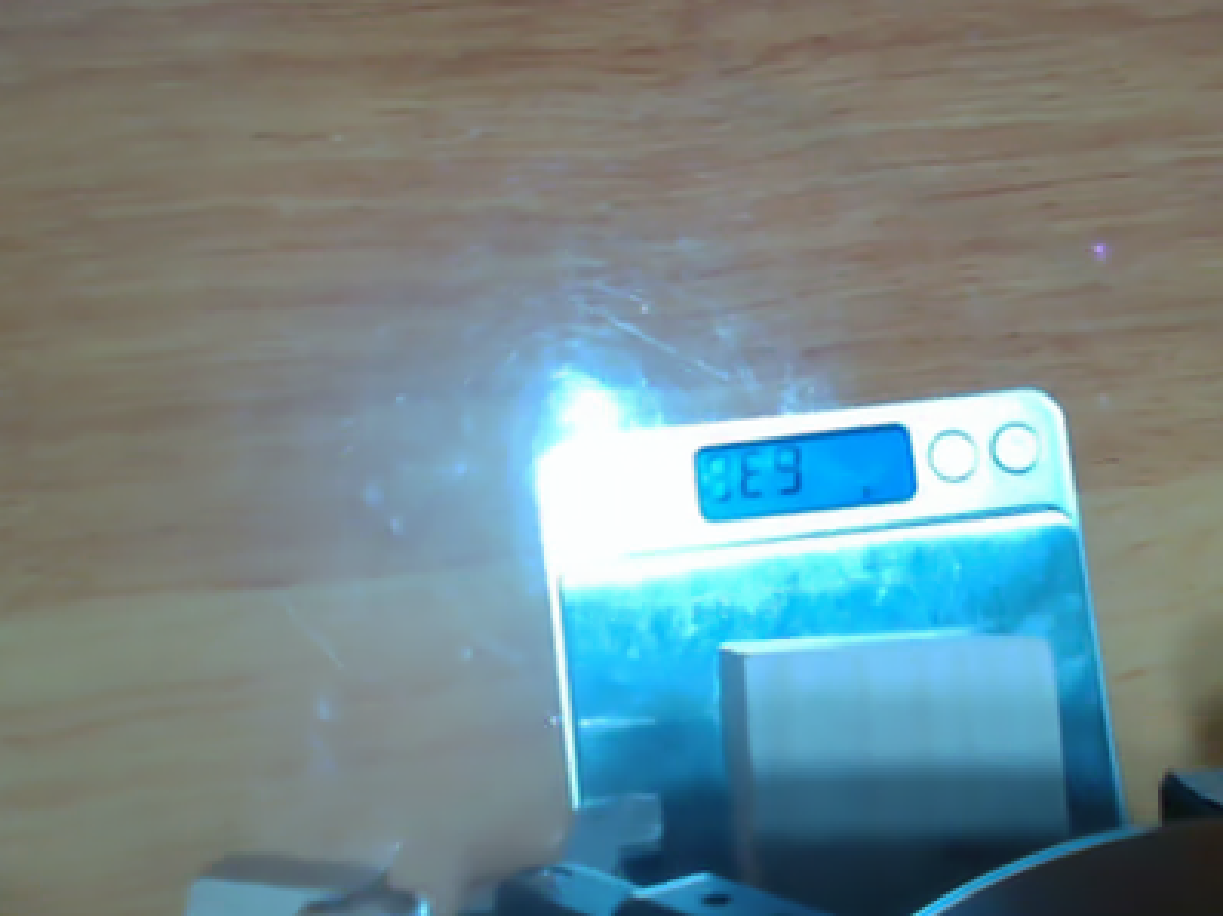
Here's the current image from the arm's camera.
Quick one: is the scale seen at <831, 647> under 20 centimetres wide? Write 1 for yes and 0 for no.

1

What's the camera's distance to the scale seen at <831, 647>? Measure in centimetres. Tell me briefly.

Looks like 22 centimetres.

